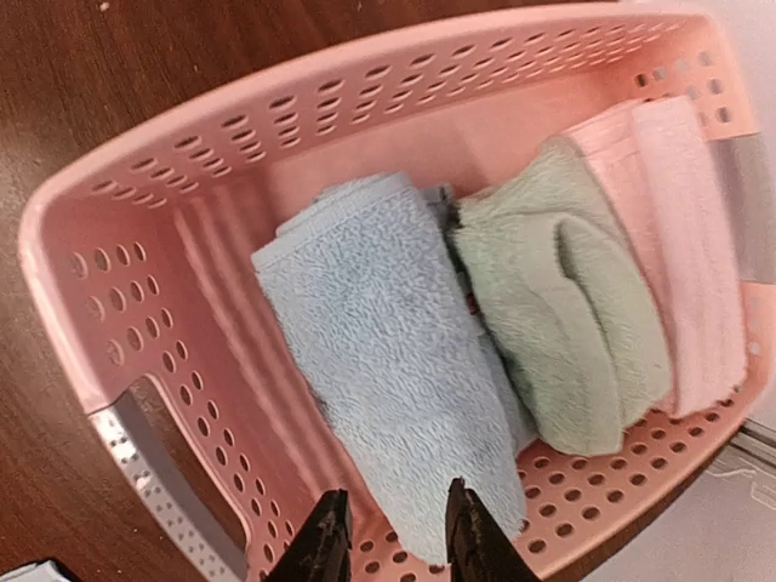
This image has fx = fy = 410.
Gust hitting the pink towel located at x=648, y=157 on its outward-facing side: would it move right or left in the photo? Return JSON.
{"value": "left"}
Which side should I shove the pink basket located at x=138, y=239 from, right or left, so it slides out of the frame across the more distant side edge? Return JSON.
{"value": "left"}
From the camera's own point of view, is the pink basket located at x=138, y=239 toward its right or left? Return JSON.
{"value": "left"}
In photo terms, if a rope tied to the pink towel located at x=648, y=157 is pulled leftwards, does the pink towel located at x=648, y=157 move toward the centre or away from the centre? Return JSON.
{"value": "toward the centre"}
